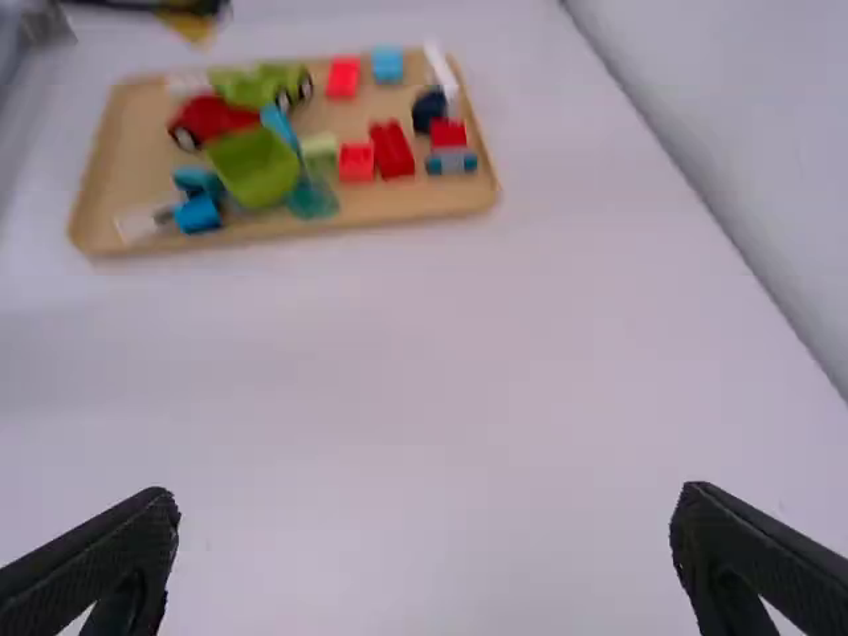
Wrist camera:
What lateral offset separates the green block @ <256, 167> from the gripper's fingertips? Round it.
=> 6 in to the left
How much farther forward along the approach axis is the green block @ <256, 167> than the fingertips? Round it.
=> ~16 in
Is the red block @ <392, 151> left or right of the robot hand?
=> Left
Depth reading at the red block @ <392, 151>? Round it.
=> ~19 in
